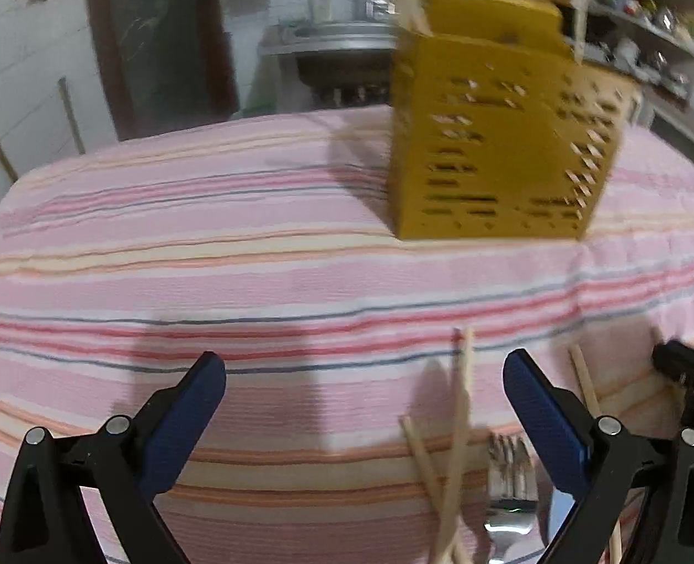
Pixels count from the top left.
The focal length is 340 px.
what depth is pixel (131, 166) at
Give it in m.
I'd say 0.286 m.

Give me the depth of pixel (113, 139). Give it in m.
Roughly 1.284 m from the viewpoint.

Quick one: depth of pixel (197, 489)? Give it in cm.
Approximately 11.8 cm.

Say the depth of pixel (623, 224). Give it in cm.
I'd estimate 21.9 cm.

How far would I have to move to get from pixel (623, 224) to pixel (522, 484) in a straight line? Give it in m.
Somewhere around 0.236 m.

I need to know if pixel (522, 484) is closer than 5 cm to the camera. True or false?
False

